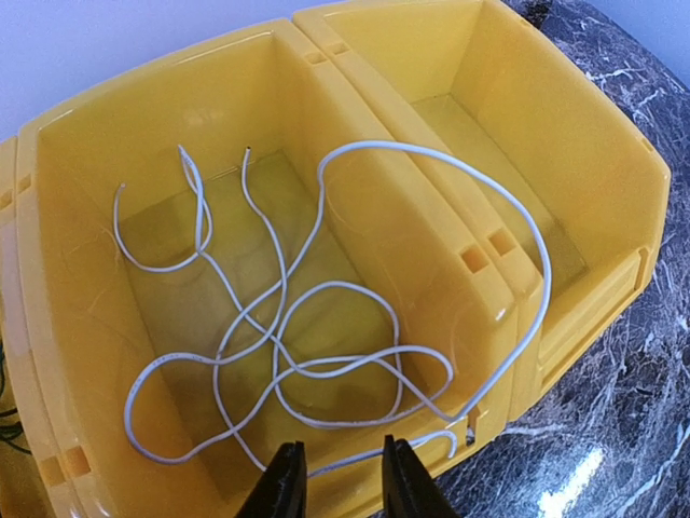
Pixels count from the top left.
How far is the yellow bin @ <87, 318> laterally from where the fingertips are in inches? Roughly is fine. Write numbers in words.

Left three inches

